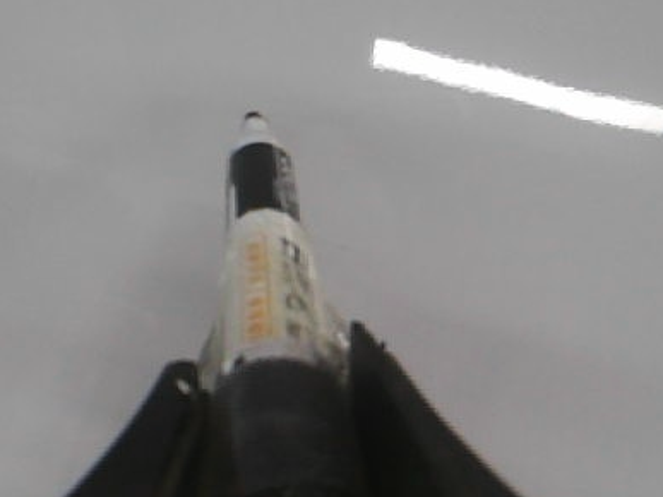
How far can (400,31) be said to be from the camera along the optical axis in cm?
24.0

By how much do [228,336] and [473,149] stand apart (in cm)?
14.4

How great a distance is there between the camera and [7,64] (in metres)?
0.254

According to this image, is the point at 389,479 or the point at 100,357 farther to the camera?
the point at 100,357

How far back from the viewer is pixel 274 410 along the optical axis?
99 millimetres

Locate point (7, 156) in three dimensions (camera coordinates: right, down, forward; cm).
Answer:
(-10.2, -2.9, 25.9)

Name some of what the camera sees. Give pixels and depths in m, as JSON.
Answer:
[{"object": "marker", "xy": [269, 281], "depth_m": 0.127}]

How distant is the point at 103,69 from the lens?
9.88 inches

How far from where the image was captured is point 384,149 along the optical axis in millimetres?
246

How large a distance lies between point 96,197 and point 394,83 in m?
0.098

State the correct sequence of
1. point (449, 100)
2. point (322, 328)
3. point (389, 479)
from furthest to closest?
point (449, 100)
point (322, 328)
point (389, 479)

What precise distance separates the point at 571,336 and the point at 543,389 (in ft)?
0.057

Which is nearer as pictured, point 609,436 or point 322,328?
point 322,328

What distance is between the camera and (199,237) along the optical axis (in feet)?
0.839

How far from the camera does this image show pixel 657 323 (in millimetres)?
245

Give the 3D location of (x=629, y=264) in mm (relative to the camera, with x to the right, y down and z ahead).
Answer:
(82, 4, 243)

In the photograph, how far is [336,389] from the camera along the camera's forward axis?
0.338ft
